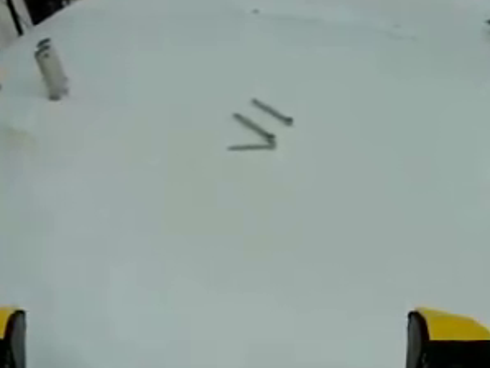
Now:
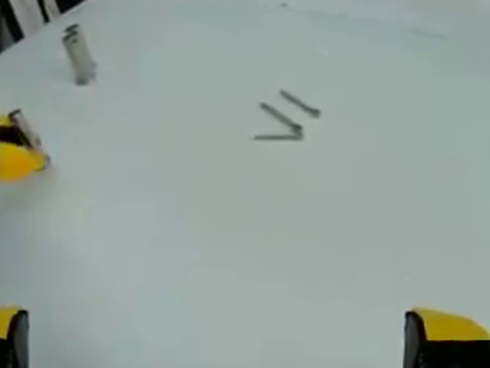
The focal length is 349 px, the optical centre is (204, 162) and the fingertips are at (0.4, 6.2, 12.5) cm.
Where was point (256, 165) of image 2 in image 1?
[233, 175]
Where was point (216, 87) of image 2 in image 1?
[189, 99]
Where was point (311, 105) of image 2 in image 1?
[284, 114]
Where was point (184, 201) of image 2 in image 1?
[161, 214]
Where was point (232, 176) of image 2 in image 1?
[208, 188]
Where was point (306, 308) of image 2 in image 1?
[290, 315]
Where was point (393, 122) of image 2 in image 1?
[368, 126]
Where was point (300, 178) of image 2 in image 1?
[277, 186]
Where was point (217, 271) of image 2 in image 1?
[198, 283]
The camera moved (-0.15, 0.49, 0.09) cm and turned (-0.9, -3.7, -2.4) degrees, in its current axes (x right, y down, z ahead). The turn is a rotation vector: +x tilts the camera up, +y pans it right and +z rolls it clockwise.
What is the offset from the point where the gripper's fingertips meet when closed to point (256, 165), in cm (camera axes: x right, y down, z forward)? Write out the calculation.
Match in image 1: (233, 175)
Lens distortion: small
Corrected for the turn = (233, 175) rotated by (0.9, 3.7, 2.4) degrees = (255, 171)
Disparity in y = 171 - 165 = 6 px, too small to triangulate
Estimated depth: about 26.5 cm
Right of the camera = (x - centre x) * depth / focal length = (256 - 204) * 26.5 / 349 = 3.9 cm
Down from the camera = (y - centre y) * depth / focal length = (165 - 162) * 26.5 / 349 = 0.2 cm
From the fingertips = (right, down, depth) - fingertips = (3.9, 0.2, 26.5) - (0.4, 6.2, 12.5) = (3.5, -6.0, 14.0) cm
If I closed now, would that point be between the fingertips? no
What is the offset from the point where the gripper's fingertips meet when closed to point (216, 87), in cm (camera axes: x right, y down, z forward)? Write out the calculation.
Match in image 1: (189, 99)
Lens distortion: small
Corrected for the turn = (189, 99) rotated by (0.9, 3.7, 2.4) degrees = (214, 93)
Disparity in y = 93 - 87 = 6 px, too small to triangulate
Estimated depth: about 35.0 cm
Right of the camera = (x - centre x) * depth / focal length = (216 - 204) * 35.0 / 349 = 1.2 cm
Down from the camera = (y - centre y) * depth / focal length = (87 - 162) * 35.0 / 349 = -7.5 cm
From the fingertips = (right, down, depth) - fingertips = (1.2, -7.5, 35.0) - (0.4, 6.2, 12.5) = (0.8, -13.7, 22.5) cm
If I closed now, would that point be between the fingertips? no
